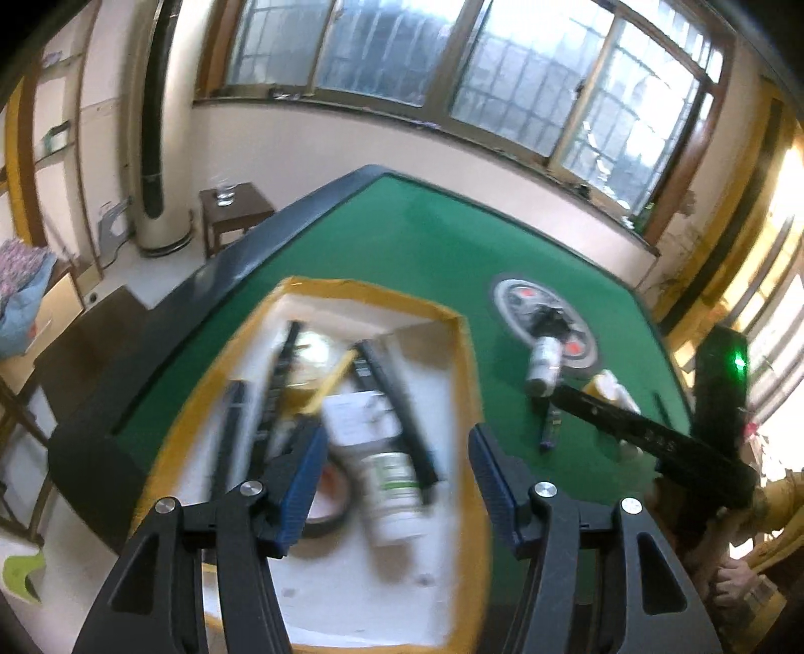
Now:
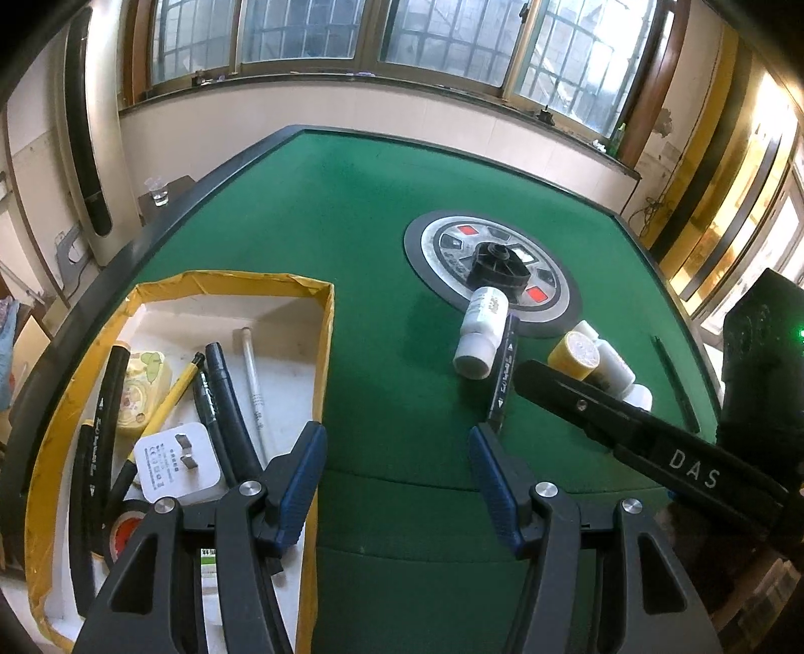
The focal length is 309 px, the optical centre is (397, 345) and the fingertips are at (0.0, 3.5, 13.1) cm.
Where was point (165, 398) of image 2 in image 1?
[330, 371]
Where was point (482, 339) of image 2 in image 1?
[546, 369]
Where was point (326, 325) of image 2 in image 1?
[462, 345]
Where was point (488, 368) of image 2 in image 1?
[548, 389]
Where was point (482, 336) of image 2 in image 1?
[546, 367]
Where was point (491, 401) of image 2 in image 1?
[547, 413]
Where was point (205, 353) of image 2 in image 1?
[364, 345]
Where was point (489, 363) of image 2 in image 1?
[550, 386]
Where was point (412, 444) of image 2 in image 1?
[504, 432]
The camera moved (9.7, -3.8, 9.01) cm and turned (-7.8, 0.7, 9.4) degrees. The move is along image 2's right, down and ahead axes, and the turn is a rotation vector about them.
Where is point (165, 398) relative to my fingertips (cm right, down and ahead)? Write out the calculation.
In image 1: (330, 371)
Lens distortion: too large to triangulate
Depth by eye ≈ 16.3 cm
Right of the camera ≈ -15.6 cm
Down from the camera ≈ 3.5 cm
From the fingertips = (right, down, depth) - fingertips = (-15.6, 3.5, 16.3) - (0.0, 3.5, 13.1) = (-15.6, 0.0, 3.2) cm
Between the fingers? no
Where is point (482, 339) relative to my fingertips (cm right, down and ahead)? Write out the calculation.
In image 1: (546, 369)
Lens distortion: too large to triangulate
Depth by eye ≈ 22.3 cm
Right of the camera ≈ 6.3 cm
Down from the camera ≈ -0.5 cm
From the fingertips = (right, down, depth) - fingertips = (6.3, -0.5, 22.3) - (0.0, 3.5, 13.1) = (6.3, -4.0, 9.2) cm
Between the fingers? no
